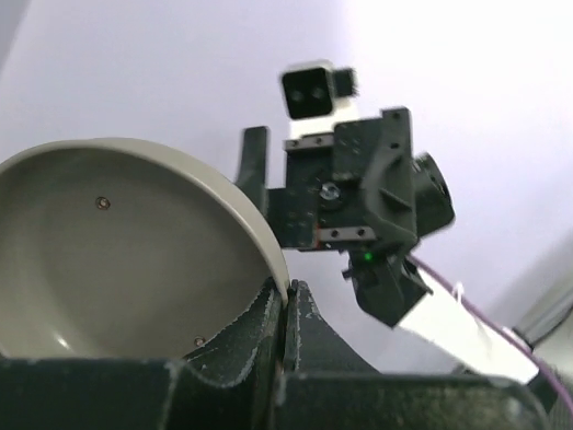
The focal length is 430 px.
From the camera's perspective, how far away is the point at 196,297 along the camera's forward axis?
155mm

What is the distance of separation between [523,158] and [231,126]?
0.516 meters

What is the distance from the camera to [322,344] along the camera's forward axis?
8.7cm

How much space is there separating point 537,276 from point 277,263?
855 millimetres

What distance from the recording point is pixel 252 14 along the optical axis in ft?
2.247

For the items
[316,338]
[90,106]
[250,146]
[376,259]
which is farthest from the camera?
[90,106]

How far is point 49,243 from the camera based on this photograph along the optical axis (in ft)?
0.506

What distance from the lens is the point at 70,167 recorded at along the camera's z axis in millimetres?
141

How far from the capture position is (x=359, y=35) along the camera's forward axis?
692mm

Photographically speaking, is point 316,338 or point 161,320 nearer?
point 316,338

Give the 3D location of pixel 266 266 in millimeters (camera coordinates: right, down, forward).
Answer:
(-6, 17, 144)

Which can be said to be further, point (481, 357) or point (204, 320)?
point (481, 357)

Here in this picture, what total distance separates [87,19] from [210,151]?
275 millimetres

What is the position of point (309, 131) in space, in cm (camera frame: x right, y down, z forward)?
(2.0, -7.1, 37.0)

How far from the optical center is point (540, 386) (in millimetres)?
445

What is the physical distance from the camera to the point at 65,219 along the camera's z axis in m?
0.150

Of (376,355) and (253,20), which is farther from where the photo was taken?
(376,355)

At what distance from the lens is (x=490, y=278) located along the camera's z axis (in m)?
0.819

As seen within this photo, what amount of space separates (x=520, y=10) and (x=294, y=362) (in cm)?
79.0

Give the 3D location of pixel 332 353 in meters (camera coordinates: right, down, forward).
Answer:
(0.009, 0.027, 0.082)

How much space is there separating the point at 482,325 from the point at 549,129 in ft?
1.534

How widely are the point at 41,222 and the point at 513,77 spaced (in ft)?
2.496

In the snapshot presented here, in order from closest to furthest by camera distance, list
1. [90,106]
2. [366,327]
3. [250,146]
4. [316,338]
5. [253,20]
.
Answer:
[316,338], [250,146], [253,20], [90,106], [366,327]
